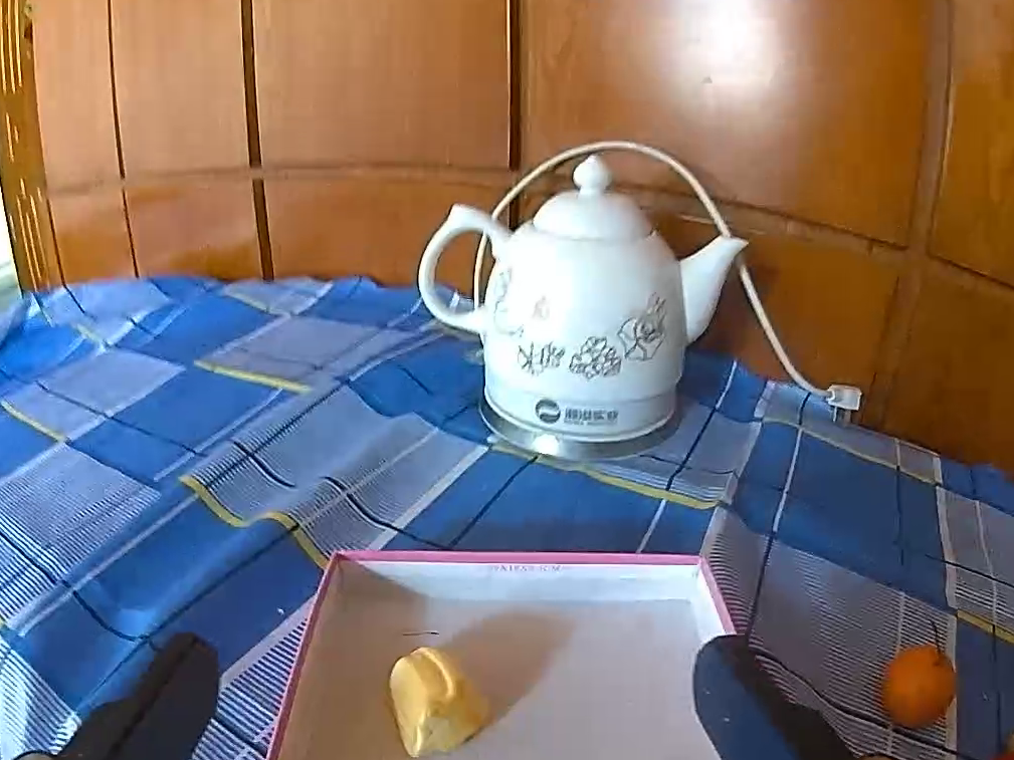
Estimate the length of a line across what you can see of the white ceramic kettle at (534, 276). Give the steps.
True size: about 19.5 cm
Edge pixels: (443, 223), (682, 363)
Size in pixels = sqrt((682 - 443)^2 + (363 - 223)^2) = 277 px
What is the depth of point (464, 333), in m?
0.59
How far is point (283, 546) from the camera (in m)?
0.33
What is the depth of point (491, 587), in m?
0.30
